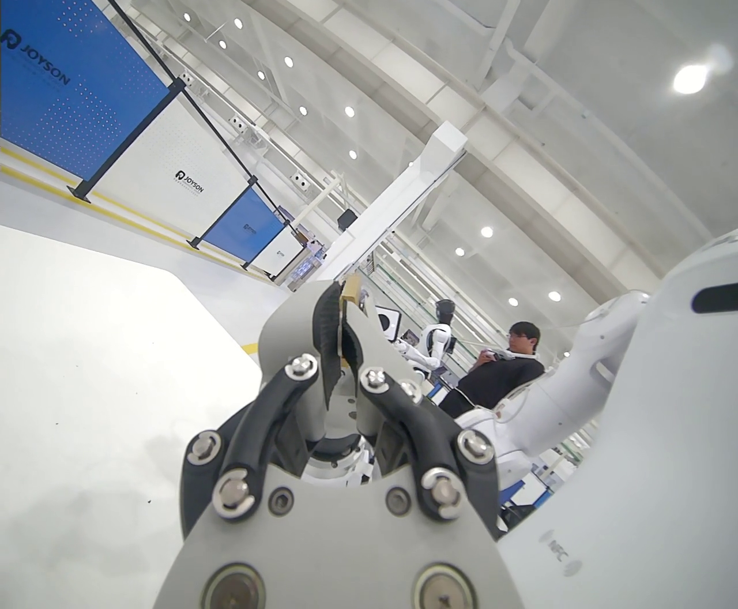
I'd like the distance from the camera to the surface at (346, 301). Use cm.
around 13.7 cm
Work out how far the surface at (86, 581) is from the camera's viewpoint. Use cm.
around 16.6 cm
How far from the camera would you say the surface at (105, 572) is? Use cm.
around 17.9 cm
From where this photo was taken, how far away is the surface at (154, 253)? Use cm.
around 226.3 cm
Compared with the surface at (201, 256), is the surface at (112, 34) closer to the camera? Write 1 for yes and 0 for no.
1
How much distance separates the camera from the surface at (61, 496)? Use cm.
around 19.6 cm
